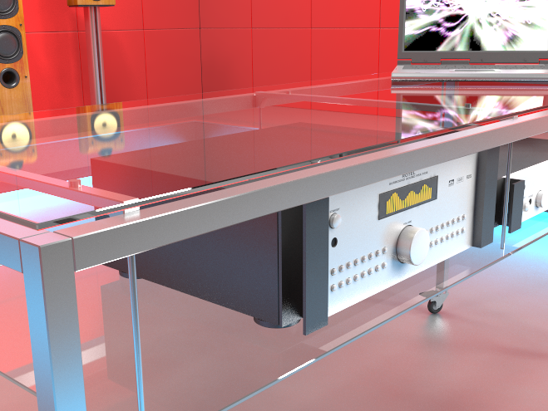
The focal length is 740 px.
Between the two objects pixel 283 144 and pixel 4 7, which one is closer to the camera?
pixel 283 144

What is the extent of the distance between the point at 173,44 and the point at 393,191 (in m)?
4.37

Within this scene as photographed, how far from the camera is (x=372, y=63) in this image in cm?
429

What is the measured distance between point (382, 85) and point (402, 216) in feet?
1.86

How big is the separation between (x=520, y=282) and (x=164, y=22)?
3.36 m

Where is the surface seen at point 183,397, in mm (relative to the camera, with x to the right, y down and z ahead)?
(-84, 177, 675)

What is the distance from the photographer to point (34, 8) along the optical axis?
4235 millimetres

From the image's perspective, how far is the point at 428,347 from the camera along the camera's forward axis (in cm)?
187

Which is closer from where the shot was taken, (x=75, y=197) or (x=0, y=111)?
(x=75, y=197)

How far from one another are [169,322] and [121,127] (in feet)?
0.80

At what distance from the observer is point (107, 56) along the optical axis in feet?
15.3

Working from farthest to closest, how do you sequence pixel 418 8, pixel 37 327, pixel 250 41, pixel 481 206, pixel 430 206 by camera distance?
pixel 250 41
pixel 418 8
pixel 481 206
pixel 430 206
pixel 37 327

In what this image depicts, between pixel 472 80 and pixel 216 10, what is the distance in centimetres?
388

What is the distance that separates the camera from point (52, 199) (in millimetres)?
538

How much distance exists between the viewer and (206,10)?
511cm

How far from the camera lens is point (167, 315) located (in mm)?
862

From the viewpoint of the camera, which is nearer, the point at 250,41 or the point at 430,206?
the point at 430,206

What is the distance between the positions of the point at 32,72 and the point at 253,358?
391cm

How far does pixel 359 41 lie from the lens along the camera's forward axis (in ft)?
14.2

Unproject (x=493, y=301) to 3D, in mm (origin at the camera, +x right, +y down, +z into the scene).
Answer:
(647, 285, 2171)

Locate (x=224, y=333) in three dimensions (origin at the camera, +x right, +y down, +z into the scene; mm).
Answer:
(-54, 142, 813)

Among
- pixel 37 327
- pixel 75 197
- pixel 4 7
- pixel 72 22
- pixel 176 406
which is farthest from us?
pixel 72 22

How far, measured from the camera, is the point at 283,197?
2.15ft
